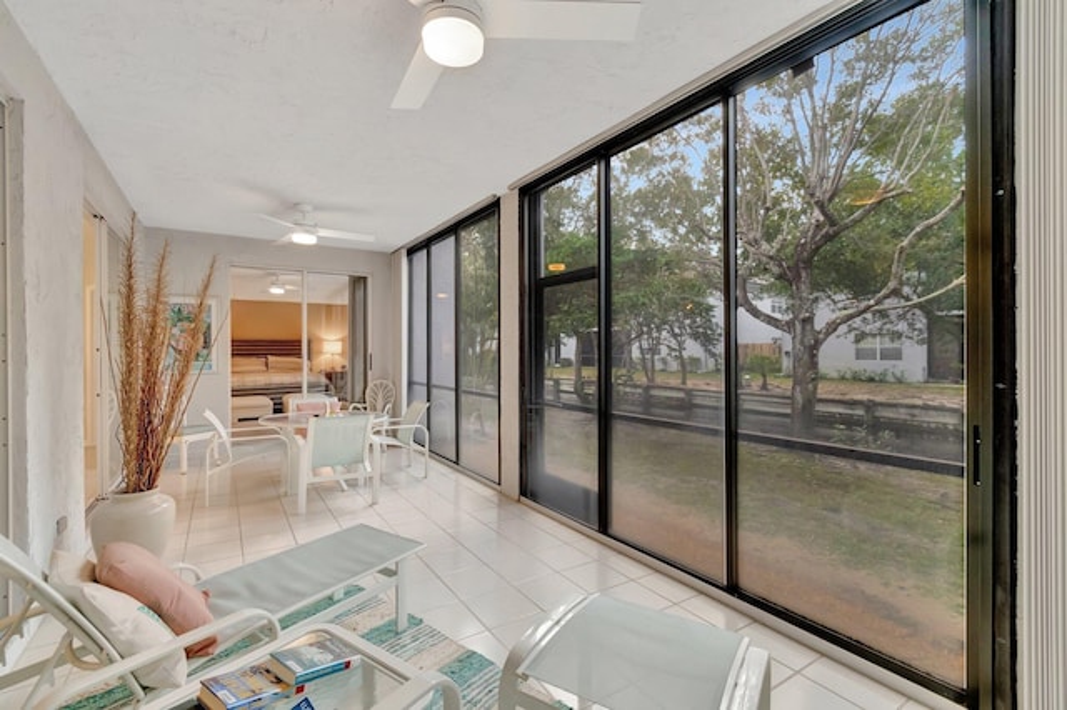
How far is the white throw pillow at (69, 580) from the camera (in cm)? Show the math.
Edge pixels: (71, 552), (71, 603)
Actual size ≈ 15.3 cm
Apparent size = 603 - 552 = 51 px
Focal length ≈ 480 px
Distance = focal length × actual size / apparent size = 480 × 15.3 / 51 = 144.0 cm
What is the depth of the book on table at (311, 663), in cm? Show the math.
Edge pixels: (270, 672), (345, 645)
Actual size ≈ 23.7 cm
Apparent size = √((345 - 270)² + (672 - 645)²) = 80 px
Distance = focal length × actual size / apparent size = 480 × 23.7 / 80 = 142.2 cm
